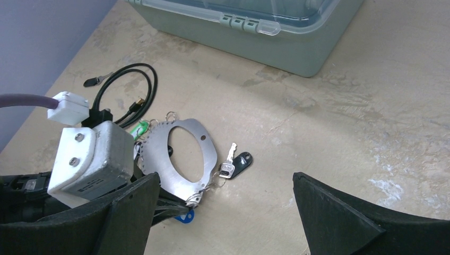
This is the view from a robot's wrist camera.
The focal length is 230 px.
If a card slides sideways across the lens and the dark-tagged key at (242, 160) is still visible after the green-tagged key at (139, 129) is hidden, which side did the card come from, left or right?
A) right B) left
B
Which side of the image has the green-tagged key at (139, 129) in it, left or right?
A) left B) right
A
